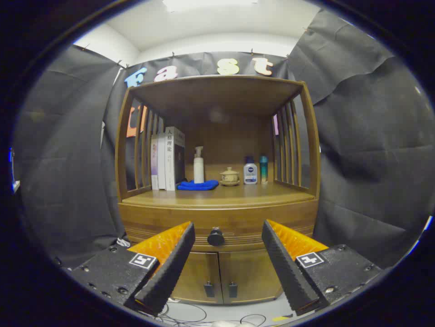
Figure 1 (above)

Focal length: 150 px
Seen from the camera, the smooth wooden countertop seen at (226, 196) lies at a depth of 42.0 cm.
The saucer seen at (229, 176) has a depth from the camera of 60.1 cm.
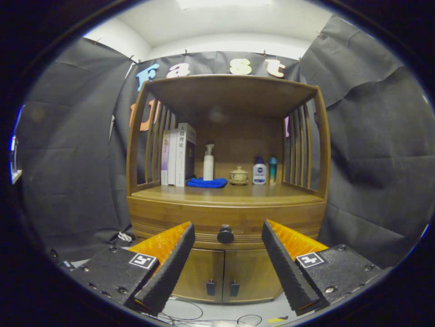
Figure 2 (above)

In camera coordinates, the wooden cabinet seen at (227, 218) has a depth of 31.6 cm.
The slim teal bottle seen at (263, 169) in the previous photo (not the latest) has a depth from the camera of 65.4 cm.
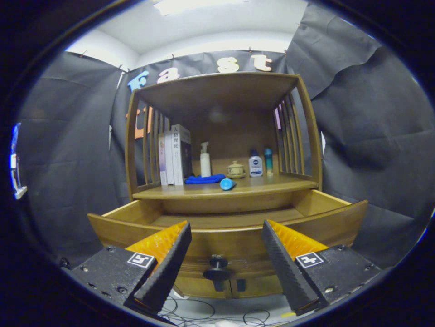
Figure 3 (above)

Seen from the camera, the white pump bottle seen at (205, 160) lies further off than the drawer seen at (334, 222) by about 53.5 cm.
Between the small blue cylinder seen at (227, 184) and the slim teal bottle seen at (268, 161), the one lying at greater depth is the slim teal bottle.
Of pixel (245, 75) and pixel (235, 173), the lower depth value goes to pixel (245, 75).
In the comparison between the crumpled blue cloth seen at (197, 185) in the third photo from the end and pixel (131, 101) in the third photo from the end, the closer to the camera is pixel (131, 101) in the third photo from the end.
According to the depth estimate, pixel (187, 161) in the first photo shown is 69.0 cm from the camera.
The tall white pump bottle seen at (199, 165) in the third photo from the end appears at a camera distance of 64.4 cm.
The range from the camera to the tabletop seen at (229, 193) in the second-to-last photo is 44.3 cm.
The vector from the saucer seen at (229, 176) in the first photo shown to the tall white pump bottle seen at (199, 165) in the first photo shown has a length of 14.7 cm.
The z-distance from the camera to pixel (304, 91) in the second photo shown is 37.0 cm.
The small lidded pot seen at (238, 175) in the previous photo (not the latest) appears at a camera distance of 60.0 cm.
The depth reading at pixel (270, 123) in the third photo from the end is 67.4 cm.
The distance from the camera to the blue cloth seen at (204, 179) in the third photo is 56.8 cm.
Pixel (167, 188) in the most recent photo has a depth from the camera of 48.8 cm.
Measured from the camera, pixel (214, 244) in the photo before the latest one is 31.2 cm away.
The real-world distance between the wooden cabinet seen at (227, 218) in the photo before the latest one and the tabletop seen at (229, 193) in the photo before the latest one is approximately 13.4 cm.
